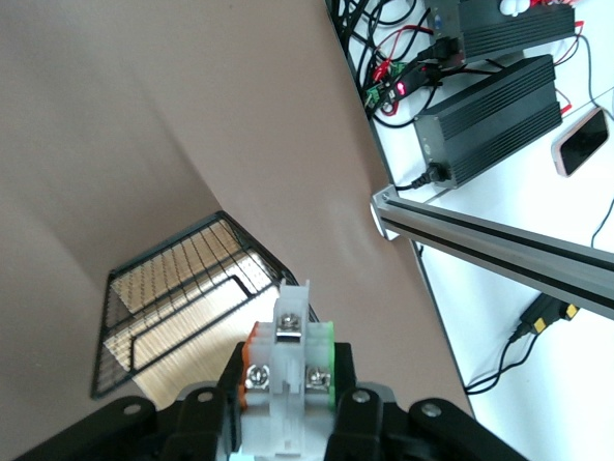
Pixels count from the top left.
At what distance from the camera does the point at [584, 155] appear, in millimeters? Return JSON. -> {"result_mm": 767}
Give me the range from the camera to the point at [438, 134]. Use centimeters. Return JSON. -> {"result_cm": 57.6}
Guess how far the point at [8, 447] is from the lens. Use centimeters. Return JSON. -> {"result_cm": 48.7}
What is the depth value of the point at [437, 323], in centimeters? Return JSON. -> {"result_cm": 71.6}
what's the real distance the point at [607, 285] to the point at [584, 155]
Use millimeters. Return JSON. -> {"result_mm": 595}
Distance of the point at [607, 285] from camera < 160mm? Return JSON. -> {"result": false}
